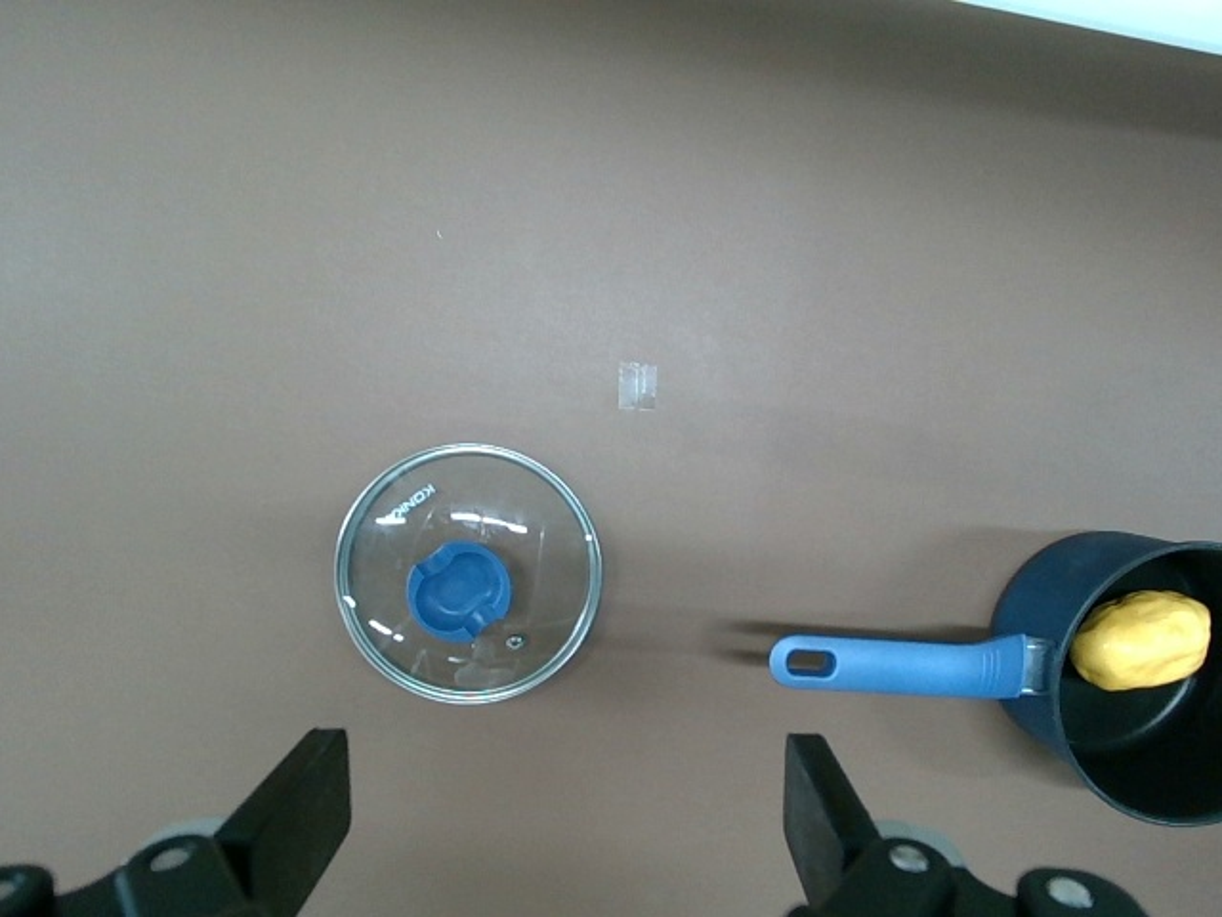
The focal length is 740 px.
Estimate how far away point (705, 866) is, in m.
0.51
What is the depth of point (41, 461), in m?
0.47
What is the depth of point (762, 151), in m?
0.48
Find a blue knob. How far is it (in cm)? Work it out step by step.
Position in the image: (461, 591)
Edges: (417, 622), (502, 559)
Apparent size = √((502 - 417)² + (622 - 559)²) = 106 px
Actual size ≈ 6.2 cm
Distance from the camera = focal length · actual size / apparent size = 740 · 6.2 / 106 = 43.3 cm
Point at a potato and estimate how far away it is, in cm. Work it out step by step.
Position in the image: (1148, 639)
Edges: (1134, 593), (1146, 686)
Apparent size = √((1146 - 1134)² + (686 - 593)²) = 94 px
Actual size ≈ 5.8 cm
Distance from the camera = focal length · actual size / apparent size = 740 · 5.8 / 94 = 45.7 cm
